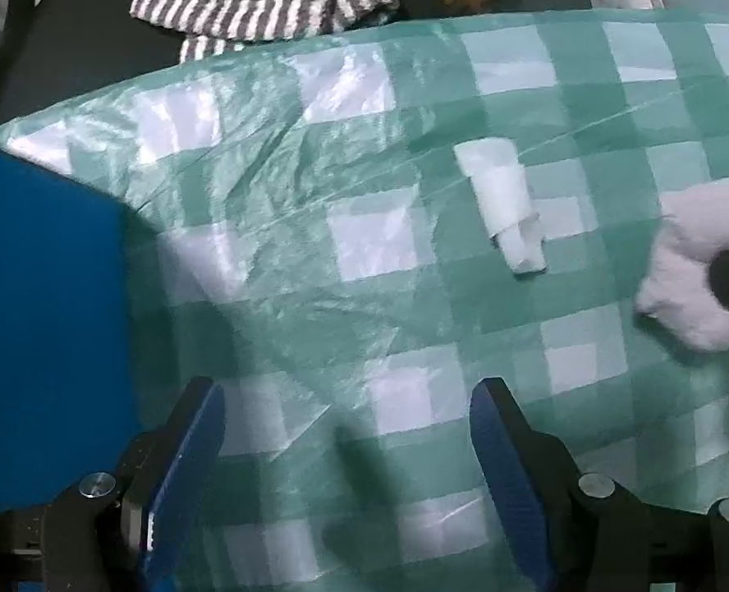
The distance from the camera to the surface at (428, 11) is 0.41 meters.
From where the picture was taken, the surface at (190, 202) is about 0.18 meters away.
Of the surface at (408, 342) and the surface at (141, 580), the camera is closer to the surface at (141, 580).
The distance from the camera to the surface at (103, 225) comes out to 0.17 meters.
